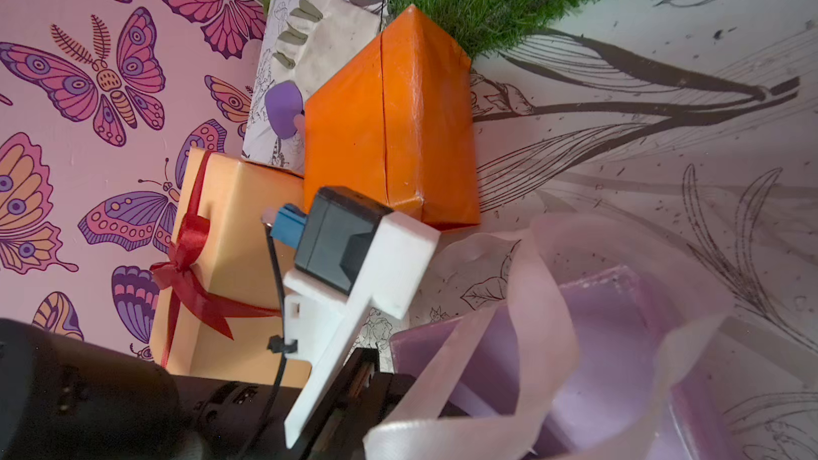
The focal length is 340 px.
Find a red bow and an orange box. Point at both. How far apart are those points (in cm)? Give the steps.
Red bow: pixel (208, 306), depth ≈ 29.2 cm
Orange box: pixel (389, 143), depth ≈ 23.3 cm
Gap across the image ≈ 18.8 cm
Depth gap = 29.2 - 23.3 = 5.9 cm
Distance = √(gap across the image² + depth gap²) = √(18.8² + 5.9²) = 19.7 cm
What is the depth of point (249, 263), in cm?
30.1
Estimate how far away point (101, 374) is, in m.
0.113
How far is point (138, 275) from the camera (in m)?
0.629
